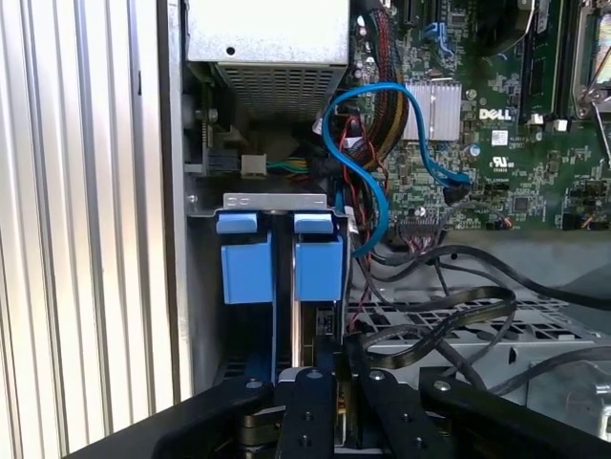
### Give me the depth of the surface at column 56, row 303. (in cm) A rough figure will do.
31 cm

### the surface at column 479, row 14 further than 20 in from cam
no

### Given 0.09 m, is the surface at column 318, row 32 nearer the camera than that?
no

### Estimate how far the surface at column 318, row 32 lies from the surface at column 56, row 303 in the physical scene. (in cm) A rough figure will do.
30 cm

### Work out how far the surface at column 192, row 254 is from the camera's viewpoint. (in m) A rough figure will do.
0.16 m

